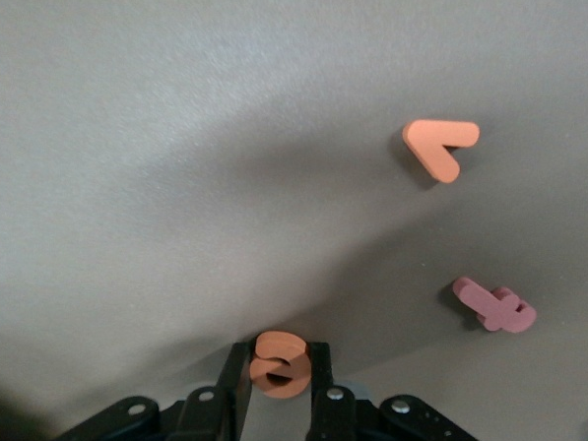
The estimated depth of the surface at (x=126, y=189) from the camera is 14.5 cm.
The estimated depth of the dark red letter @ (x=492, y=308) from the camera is 14.8 cm.
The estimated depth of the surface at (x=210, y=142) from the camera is 14.2 cm.
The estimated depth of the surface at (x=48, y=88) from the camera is 13.8 cm.
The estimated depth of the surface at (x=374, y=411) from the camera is 11.5 cm.
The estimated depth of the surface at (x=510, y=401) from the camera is 16.4 cm.
